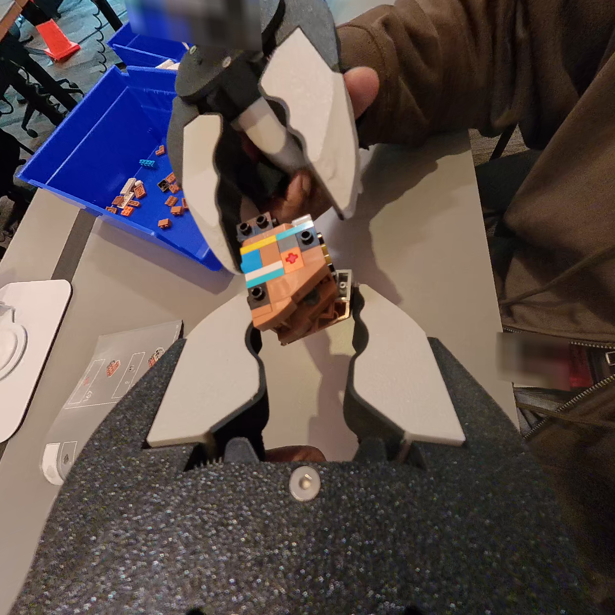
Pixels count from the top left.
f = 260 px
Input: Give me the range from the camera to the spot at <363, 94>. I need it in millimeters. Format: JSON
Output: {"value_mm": 125}
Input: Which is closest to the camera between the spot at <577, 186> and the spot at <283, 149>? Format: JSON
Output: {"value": "spot at <283, 149>"}
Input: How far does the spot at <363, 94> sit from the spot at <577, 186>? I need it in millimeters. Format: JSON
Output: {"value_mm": 218}
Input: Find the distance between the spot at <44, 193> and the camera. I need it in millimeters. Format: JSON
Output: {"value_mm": 494}
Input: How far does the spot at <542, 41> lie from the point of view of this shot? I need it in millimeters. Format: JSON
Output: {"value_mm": 227}
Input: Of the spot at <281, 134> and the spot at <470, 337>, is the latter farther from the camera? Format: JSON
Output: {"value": true}
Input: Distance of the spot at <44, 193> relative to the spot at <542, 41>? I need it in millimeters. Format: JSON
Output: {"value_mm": 760}
